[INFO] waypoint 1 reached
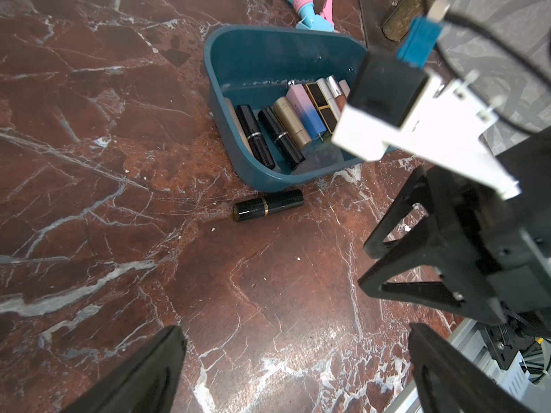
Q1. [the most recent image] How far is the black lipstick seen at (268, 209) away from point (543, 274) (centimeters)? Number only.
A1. 20.1

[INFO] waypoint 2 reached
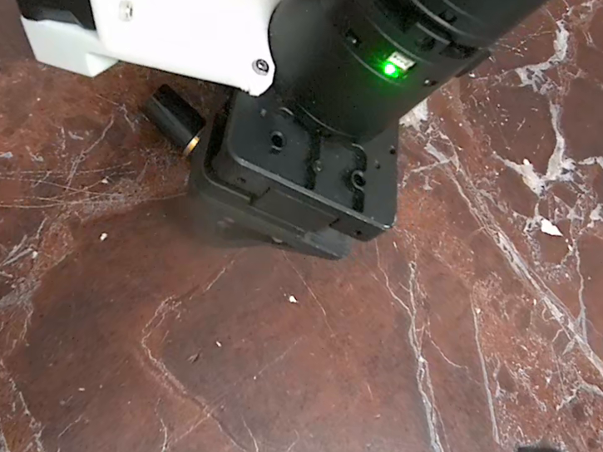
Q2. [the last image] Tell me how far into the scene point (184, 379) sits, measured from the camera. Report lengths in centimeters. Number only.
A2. 25.3

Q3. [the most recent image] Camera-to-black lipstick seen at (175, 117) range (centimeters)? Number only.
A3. 26.6

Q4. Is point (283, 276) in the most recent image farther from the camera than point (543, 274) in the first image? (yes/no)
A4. yes

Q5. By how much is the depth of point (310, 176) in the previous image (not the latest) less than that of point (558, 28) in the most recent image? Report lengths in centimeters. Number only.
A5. 24.0

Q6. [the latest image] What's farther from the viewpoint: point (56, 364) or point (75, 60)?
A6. point (56, 364)

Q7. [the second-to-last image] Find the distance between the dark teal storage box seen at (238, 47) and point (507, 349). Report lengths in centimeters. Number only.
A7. 54.7

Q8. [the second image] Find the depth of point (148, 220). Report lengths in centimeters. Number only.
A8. 26.4

